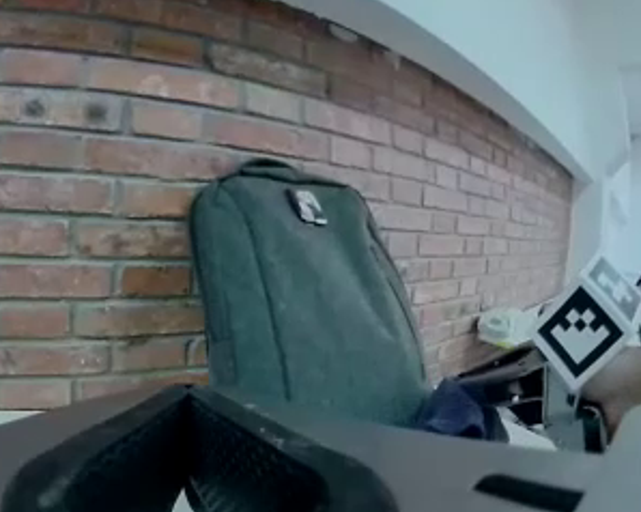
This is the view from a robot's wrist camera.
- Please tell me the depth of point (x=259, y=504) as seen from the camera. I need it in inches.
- Estimated at 3.1 inches.
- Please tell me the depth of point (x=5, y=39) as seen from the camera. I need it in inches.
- Estimated at 8.8 inches.
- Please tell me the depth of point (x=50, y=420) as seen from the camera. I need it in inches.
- Estimated at 2.5 inches.
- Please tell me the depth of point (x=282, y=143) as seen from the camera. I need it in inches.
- Estimated at 20.9 inches.
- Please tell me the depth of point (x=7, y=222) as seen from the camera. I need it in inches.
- Estimated at 10.6 inches.
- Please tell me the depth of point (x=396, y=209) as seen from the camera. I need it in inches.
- Estimated at 29.5 inches.
